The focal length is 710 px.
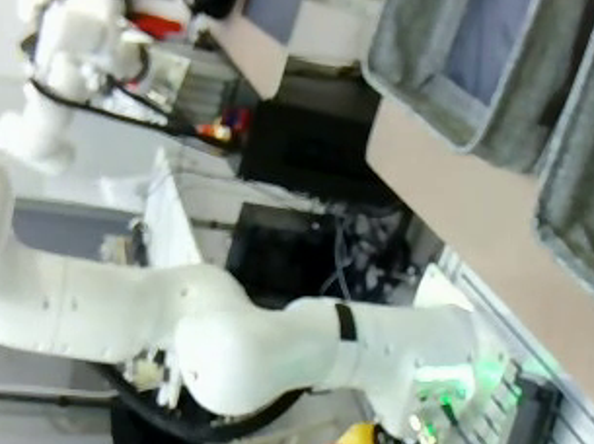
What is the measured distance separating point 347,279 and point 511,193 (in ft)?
7.351

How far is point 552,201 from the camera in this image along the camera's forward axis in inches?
20.69

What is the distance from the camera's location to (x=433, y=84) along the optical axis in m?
0.824

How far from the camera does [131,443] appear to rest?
3.106 metres

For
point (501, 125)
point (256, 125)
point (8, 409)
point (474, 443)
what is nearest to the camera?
point (501, 125)

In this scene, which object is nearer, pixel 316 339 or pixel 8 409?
pixel 316 339

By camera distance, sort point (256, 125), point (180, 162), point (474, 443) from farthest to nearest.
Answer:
1. point (180, 162)
2. point (256, 125)
3. point (474, 443)

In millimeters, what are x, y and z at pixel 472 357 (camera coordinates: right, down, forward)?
(228, 174, 901)

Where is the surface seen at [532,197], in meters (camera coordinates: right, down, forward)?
(0.221, -0.026, 0.649)

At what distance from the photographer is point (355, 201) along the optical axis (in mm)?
2150

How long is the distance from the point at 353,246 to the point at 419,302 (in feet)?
6.163

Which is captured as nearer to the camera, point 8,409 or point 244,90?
point 244,90

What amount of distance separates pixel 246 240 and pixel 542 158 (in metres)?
2.434

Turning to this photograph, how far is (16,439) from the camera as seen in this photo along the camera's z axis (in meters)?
4.027

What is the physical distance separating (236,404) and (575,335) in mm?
386

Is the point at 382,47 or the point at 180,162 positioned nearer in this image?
the point at 382,47

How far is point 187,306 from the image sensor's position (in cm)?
80.1

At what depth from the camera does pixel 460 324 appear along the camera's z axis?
926 millimetres

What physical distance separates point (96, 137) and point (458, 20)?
2.210 m

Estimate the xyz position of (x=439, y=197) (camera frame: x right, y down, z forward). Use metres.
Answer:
(0.160, -0.029, 0.801)

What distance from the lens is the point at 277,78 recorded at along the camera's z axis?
1863 millimetres

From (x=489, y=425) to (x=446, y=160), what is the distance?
33.7 cm

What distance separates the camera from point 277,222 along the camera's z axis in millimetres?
3052
